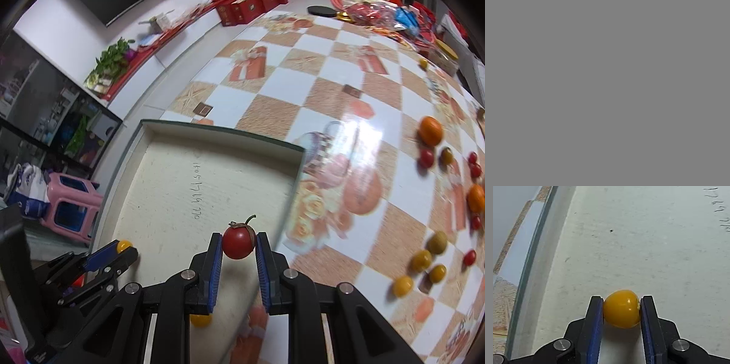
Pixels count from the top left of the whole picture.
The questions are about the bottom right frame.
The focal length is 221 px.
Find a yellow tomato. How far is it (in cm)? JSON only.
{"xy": [622, 309], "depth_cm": 11.4}
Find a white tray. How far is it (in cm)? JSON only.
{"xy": [692, 216], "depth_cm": 15.9}
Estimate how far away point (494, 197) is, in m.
0.839
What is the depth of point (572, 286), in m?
0.143
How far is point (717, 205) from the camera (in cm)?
16.2
